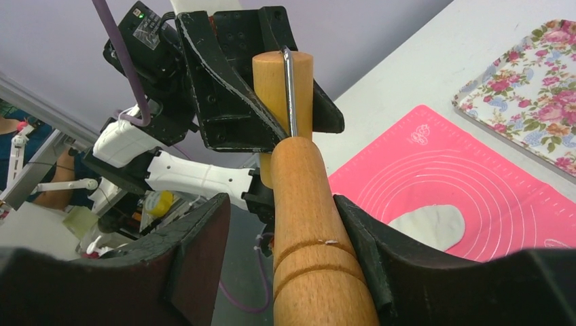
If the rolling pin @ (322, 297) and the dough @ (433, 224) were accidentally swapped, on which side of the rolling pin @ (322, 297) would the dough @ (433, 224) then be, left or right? left
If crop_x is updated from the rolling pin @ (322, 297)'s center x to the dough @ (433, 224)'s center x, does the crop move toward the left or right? right
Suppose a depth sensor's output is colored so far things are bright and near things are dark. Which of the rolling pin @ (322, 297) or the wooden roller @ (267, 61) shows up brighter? the wooden roller
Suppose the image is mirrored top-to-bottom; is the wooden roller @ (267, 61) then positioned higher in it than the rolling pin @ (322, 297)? no
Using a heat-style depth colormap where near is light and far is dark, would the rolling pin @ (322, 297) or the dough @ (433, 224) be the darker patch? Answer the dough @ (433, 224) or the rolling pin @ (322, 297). the dough
